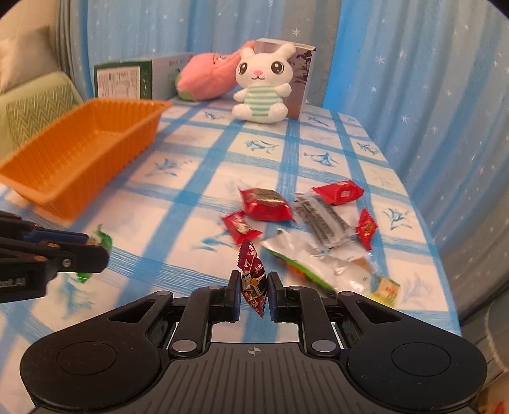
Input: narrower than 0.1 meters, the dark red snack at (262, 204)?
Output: Yes
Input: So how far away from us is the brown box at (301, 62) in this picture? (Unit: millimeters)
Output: Maybe 440 millimeters.
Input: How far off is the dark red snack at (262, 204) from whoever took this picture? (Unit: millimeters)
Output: The depth is 256 millimeters.
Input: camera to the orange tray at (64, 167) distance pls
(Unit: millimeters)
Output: I'd say 304 millimeters.
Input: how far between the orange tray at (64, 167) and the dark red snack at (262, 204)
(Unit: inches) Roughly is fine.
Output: The distance is about 13 inches.
